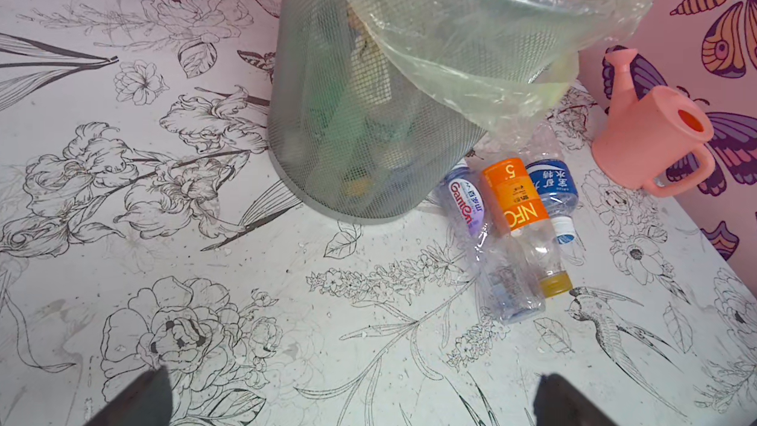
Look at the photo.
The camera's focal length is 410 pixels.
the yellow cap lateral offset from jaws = 22cm right
